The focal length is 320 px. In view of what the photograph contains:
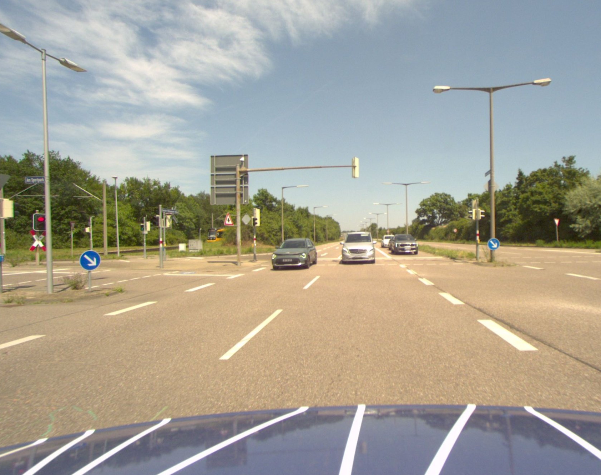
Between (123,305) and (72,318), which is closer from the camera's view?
(72,318)

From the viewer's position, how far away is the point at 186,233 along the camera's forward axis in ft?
252

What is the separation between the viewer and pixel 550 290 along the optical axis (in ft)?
25.0

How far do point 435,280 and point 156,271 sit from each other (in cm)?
1500

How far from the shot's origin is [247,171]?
20.2 meters

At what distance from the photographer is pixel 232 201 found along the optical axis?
20794 millimetres

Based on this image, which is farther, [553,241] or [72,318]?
[553,241]

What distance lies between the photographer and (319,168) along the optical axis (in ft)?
62.1

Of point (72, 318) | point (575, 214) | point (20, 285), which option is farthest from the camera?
point (575, 214)

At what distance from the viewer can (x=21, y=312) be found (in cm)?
962

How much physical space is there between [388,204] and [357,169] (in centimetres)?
5774

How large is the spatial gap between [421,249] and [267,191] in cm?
3654

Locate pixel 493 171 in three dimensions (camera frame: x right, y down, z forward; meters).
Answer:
(9.59, -3.29, 14.62)

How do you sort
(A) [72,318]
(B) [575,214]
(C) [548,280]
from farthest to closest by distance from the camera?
(B) [575,214], (C) [548,280], (A) [72,318]

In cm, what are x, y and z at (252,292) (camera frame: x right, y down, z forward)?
(-139, 174, 1076)

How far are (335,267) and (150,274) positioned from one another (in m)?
9.36

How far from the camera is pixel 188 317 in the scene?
7.73 m

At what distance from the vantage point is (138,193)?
6956cm

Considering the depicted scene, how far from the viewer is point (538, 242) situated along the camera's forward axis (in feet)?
99.2

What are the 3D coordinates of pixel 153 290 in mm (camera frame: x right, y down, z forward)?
(-4799, 1828, 12226)

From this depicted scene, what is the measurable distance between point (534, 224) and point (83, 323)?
44.8 meters

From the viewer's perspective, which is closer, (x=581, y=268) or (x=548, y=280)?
(x=548, y=280)

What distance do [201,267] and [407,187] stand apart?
32.6 meters
